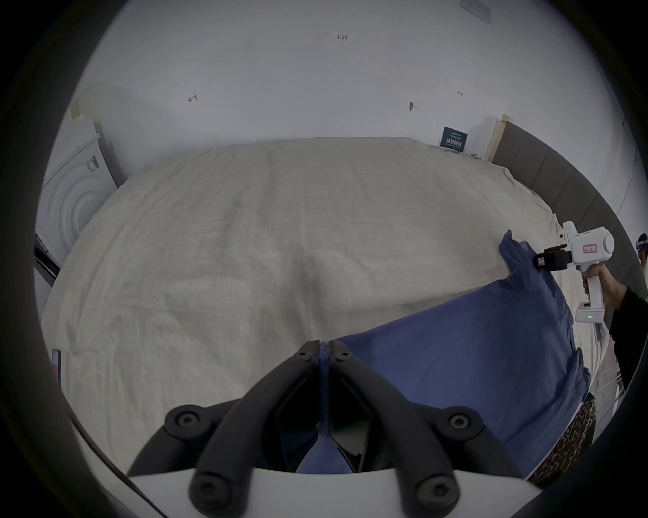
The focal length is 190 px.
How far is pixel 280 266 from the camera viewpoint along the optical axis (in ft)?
0.852

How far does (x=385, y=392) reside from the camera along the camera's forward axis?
60 millimetres

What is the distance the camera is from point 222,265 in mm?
257

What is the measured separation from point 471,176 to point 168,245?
910mm

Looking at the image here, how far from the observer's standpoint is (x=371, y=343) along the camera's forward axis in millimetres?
177

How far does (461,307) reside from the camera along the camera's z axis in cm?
19.7

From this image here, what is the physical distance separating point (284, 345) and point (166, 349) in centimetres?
16.3

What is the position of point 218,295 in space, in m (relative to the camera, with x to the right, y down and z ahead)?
(-0.141, 0.049, 0.227)

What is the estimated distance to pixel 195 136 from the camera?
641 millimetres

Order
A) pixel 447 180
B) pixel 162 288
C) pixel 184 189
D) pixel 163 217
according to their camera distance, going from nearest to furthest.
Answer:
pixel 162 288 → pixel 163 217 → pixel 184 189 → pixel 447 180

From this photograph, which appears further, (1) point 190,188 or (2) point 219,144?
(2) point 219,144

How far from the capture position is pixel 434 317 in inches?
7.51

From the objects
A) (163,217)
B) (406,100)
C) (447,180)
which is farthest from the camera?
(406,100)

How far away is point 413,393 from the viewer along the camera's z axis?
0.150 m

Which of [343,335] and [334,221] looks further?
[334,221]

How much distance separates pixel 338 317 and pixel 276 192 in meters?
0.289

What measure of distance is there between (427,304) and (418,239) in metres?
0.124

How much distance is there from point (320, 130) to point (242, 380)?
2.968ft

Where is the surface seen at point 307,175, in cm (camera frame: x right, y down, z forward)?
(-4.2, -20.5, 43.6)

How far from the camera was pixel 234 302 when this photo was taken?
223mm

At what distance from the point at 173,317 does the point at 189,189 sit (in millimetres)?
370

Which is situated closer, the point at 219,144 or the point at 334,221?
the point at 334,221

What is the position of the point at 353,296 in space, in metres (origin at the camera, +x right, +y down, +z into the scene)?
(0.037, 0.048, 0.238)
